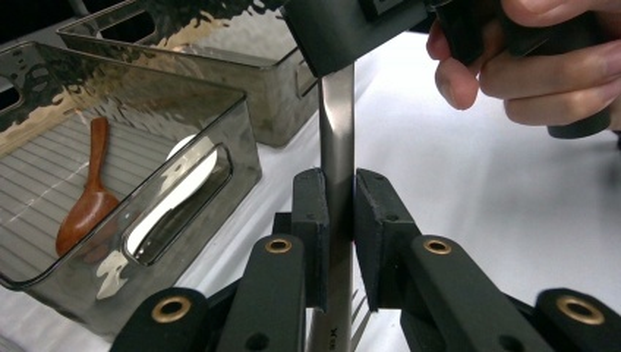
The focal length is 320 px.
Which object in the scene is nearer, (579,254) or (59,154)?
(579,254)

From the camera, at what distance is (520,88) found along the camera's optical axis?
0.153m

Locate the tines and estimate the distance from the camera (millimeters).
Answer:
(359, 311), 183 millimeters

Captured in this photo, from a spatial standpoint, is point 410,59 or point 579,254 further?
point 410,59

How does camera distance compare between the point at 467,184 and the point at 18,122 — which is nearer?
the point at 467,184

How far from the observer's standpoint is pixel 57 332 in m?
0.183

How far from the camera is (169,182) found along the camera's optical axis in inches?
6.64

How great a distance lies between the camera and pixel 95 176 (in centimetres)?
25.4

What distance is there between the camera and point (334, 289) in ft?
0.301

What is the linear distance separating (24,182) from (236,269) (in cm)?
21.6

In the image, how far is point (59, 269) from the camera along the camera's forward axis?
128 mm

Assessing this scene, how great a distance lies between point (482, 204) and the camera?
232mm

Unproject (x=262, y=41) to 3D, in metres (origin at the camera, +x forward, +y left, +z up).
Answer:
(0.393, 0.059, 0.166)

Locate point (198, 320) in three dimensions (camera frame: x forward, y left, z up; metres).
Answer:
(0.050, 0.018, -0.023)

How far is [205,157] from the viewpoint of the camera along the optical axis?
19.0 cm

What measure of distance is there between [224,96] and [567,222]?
0.253 meters

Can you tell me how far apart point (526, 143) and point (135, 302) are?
0.316 m

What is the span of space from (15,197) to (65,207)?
50 millimetres
